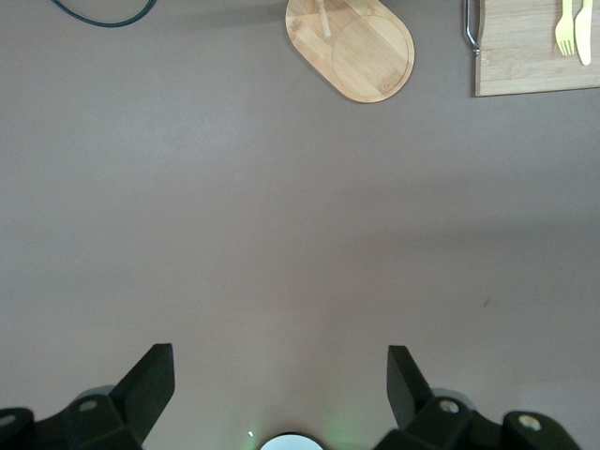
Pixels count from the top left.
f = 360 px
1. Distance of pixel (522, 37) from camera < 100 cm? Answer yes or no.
yes
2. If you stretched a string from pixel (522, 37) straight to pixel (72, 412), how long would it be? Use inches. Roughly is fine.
27 in
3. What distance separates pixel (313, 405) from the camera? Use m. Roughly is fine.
0.71 m
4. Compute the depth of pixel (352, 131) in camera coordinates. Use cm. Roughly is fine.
60 cm
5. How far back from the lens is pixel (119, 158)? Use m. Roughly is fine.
0.61 m
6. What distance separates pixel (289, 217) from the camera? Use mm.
630 mm
